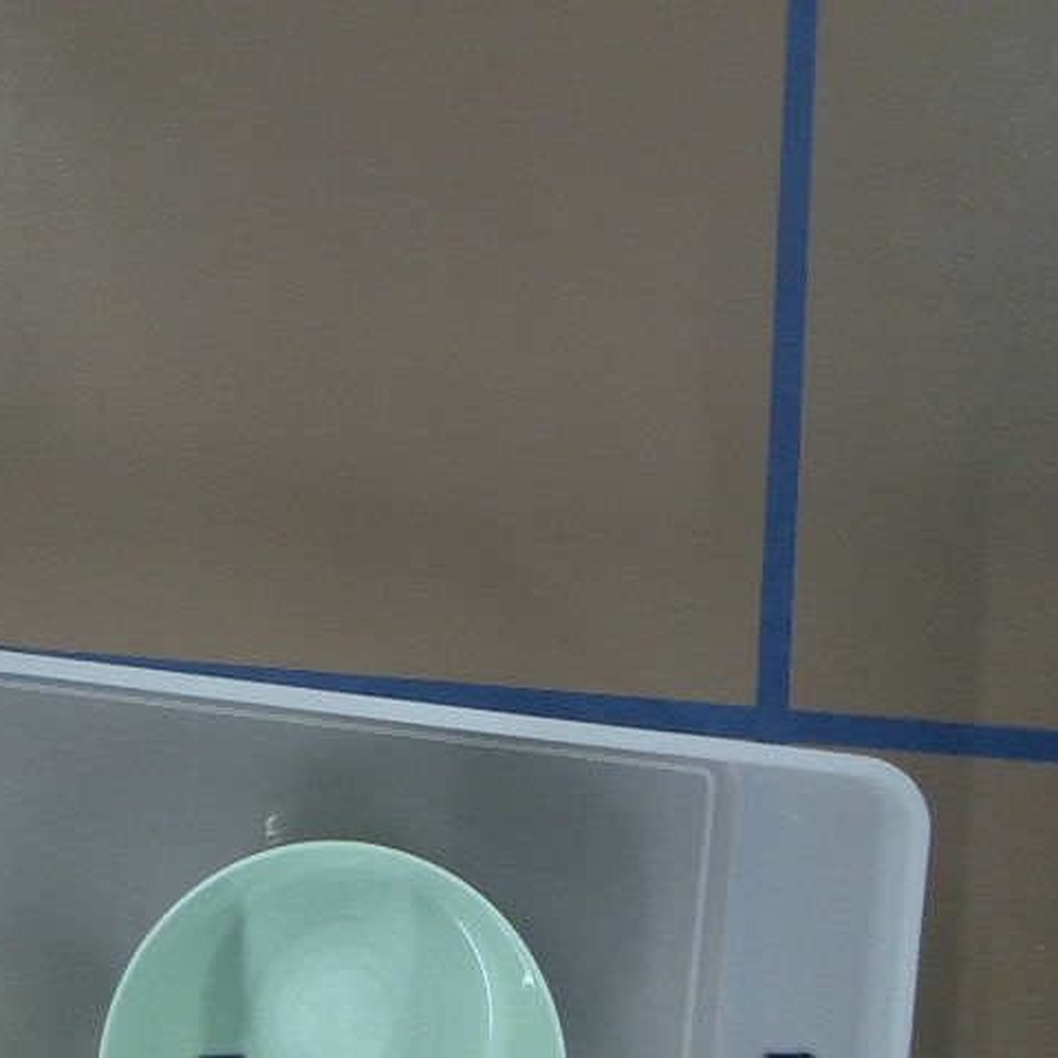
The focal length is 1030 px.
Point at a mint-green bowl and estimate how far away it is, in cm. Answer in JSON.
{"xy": [318, 948], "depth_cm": 30.3}
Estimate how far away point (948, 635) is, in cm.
31.7
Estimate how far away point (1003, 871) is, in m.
0.311
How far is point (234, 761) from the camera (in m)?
0.310
